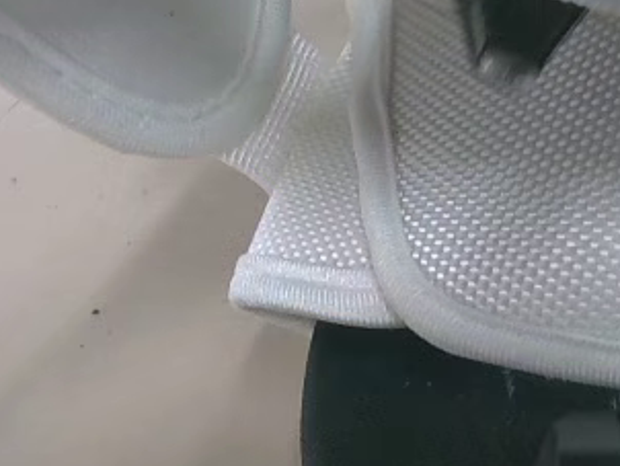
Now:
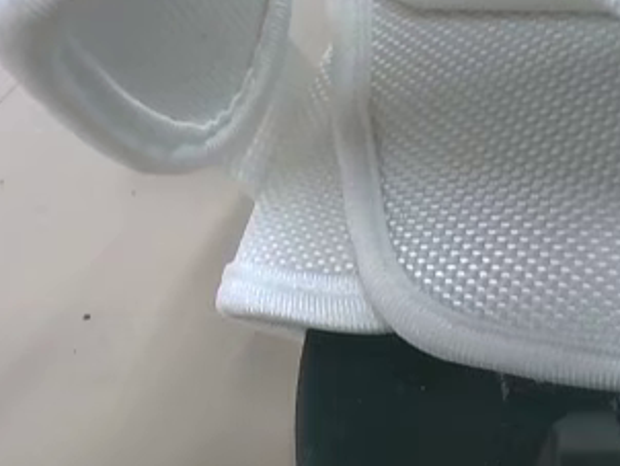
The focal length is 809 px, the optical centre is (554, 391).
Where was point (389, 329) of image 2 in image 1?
[401, 323]
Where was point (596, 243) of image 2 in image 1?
[609, 240]
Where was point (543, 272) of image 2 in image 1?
[555, 268]
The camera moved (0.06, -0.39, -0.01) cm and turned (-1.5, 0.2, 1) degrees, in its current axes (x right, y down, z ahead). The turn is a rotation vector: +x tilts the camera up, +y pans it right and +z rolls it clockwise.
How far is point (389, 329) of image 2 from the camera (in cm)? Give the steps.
Match in image 1: (401, 323)
Lens distortion: small
Corrected for the turn = (401, 323) rotated by (1.5, -0.2, -1) degrees = (396, 304)
Shift in y = 304 − 329 = -25 px
Pixels from centre = 304 − 391 = -87 px
Depth = (focal length × move down − pixels from centre × move ahead) ÷ shift = (809 × (-0.39) − (-87) × (-0.01)) ÷ (-25) = (-315.51 − 0.87) ÷ (-25) = -316.38 ÷ (-25) = 12.7 cm
